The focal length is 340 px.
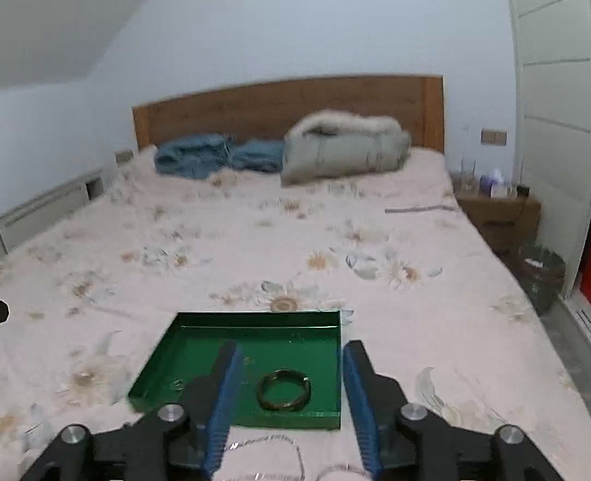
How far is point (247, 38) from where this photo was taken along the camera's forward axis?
1.641m

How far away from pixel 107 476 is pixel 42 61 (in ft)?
7.552

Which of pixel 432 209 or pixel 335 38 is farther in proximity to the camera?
pixel 335 38

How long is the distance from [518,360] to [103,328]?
76.0 cm

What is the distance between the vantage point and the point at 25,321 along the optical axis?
60.7 cm

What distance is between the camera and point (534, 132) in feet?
4.460

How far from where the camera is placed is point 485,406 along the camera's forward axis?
1.157ft

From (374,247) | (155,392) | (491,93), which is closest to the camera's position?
(155,392)

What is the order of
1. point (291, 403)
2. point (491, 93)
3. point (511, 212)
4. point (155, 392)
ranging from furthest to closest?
1. point (491, 93)
2. point (511, 212)
3. point (155, 392)
4. point (291, 403)

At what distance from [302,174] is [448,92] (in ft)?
3.190

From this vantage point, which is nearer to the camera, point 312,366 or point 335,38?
point 312,366

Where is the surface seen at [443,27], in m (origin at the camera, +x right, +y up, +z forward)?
(0.785, 1.150, 1.408)

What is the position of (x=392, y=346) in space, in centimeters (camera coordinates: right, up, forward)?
(15.4, -16.5, 49.8)

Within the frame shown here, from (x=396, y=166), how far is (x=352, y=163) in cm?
18.1

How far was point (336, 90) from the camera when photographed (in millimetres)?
1641

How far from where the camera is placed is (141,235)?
1058mm

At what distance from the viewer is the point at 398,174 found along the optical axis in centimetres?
131.7

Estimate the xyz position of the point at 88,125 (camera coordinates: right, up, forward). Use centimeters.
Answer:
(-148.5, 85.7, 199.6)

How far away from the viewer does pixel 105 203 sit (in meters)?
1.463

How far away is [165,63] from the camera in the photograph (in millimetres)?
1773

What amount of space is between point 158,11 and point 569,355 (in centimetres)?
281.5

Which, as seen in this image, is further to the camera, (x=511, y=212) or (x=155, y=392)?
(x=511, y=212)

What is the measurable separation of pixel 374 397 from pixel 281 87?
183.0 cm
